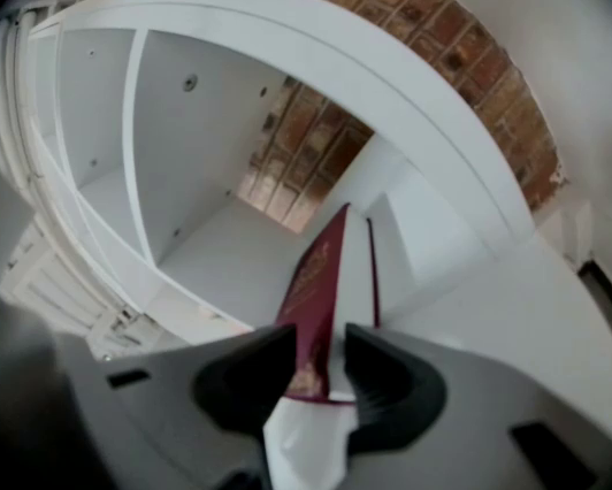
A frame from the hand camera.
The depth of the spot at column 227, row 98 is 14 centimetres.
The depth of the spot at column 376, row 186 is 28 centimetres.
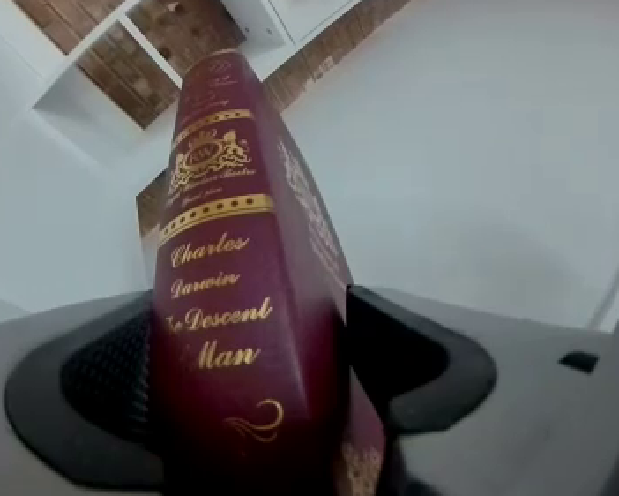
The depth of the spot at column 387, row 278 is 59 centimetres.
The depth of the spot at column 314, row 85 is 90 centimetres.
